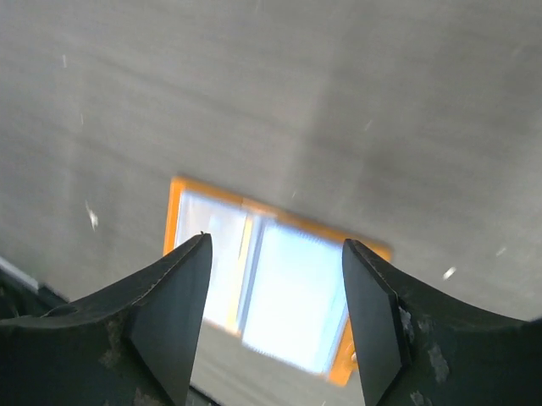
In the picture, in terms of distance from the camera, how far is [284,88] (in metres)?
0.221

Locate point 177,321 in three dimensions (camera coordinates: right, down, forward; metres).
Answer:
(-0.027, 0.034, 0.105)

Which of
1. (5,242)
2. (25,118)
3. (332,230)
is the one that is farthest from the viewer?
(5,242)

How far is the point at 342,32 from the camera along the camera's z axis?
0.656 ft

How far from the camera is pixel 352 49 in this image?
7.87 inches

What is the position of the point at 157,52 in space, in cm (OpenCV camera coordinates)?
(-7.8, -10.3, 25.2)

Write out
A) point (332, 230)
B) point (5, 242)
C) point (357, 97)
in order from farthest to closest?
point (5, 242) → point (332, 230) → point (357, 97)

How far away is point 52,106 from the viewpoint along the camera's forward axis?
0.306 m

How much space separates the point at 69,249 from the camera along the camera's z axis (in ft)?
1.113

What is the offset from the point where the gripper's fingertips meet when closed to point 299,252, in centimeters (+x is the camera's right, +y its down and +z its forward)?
(1.7, 1.4, 8.2)

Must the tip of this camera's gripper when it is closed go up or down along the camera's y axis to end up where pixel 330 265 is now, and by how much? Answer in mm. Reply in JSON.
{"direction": "down", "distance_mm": 21}

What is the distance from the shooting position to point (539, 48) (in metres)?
0.166

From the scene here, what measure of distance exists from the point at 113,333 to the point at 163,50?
0.227 metres

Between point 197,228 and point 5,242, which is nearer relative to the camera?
point 197,228

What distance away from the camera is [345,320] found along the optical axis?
0.229 meters

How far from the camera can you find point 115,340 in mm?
67

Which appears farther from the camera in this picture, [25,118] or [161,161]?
[25,118]

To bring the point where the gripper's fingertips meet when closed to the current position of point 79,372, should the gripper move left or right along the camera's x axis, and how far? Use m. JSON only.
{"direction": "left", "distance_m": 0.030}

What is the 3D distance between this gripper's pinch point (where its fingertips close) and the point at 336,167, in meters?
0.088

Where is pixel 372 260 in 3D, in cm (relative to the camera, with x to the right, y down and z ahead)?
(3.2, 1.8, 11.4)

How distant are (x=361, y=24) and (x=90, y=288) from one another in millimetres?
312

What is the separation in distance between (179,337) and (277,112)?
6.13 inches

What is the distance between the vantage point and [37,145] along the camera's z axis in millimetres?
323

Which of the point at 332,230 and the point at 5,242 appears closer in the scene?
the point at 332,230

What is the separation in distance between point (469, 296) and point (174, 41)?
0.243 meters

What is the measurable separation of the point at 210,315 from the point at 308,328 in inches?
3.12

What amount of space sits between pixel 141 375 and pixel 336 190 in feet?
0.539
